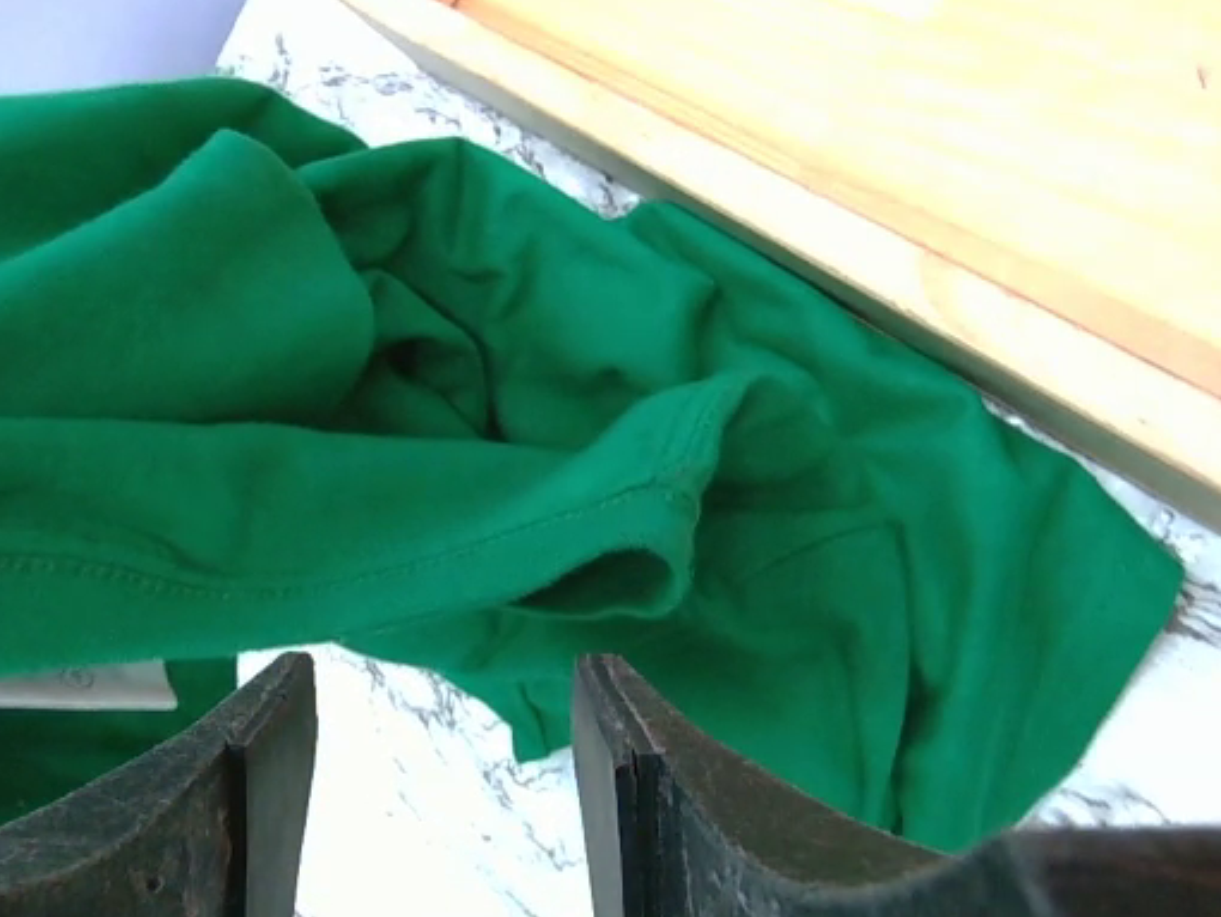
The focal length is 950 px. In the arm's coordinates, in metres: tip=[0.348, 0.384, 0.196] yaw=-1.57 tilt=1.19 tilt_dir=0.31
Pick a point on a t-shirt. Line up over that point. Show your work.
T-shirt: pixel (187, 379)
Where the gripper would land: (745, 699)
Gap right in the picture ≈ -0.077 m
Gap up in the picture ≈ 0.069 m
Picture right, in the arm's axes = (cos(yaw), sin(yaw)) = (cos(-1.57), sin(-1.57)) = (0.001, -1.000)
Picture up, in the arm's axes = (-sin(yaw), cos(yaw)) = (1.000, 0.001)
Move = gap right × picture right + gap up × picture up = -0.077 × (0.001, -1.000) + 0.069 × (1.000, 0.001) = (0.069, 0.077) m
Goal = tip + move = (0.348, 0.384) + (0.069, 0.077) = (0.417, 0.461) m
Distance to move = √(0.069² + 0.077²) = 0.103 m
Lined up before the move (within 0.02 m)? 0.103 ≥ 0.02, so no
